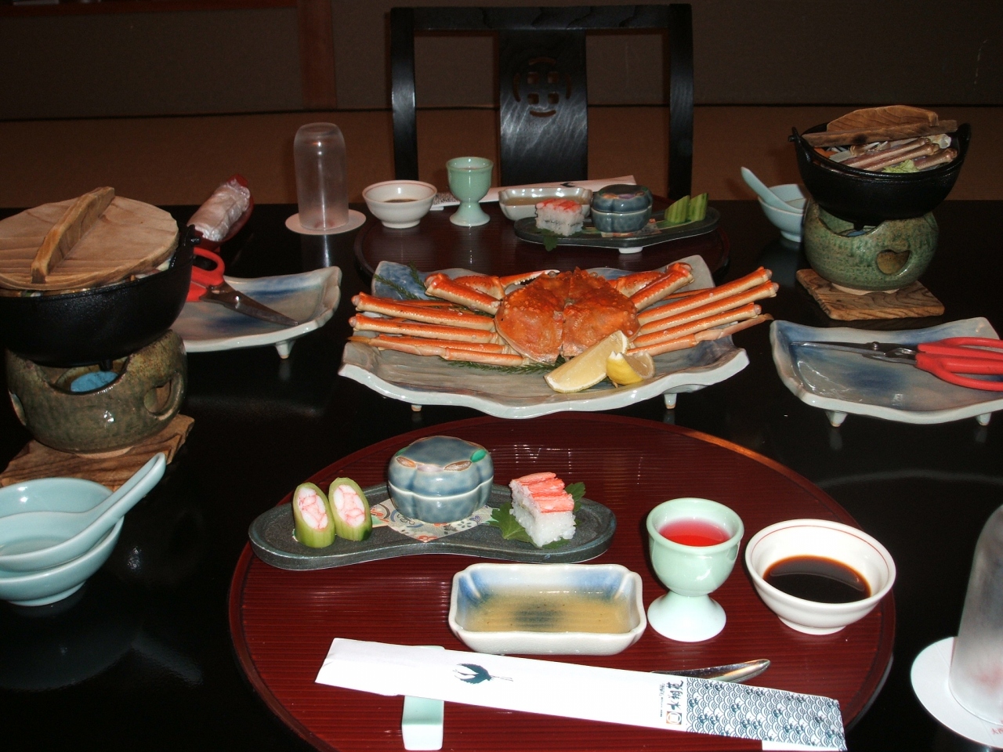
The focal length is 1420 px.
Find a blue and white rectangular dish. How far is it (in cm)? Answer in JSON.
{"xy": [545, 608], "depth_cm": 86.1}
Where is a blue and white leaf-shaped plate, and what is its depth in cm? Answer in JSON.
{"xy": [527, 385], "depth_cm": 109.6}
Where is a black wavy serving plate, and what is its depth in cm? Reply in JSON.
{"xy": [398, 544], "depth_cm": 90.6}
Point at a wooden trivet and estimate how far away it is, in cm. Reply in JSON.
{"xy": [870, 301], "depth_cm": 123.4}
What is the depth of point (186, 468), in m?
1.02
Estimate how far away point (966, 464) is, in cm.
101.5
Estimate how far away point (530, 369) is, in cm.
111.5
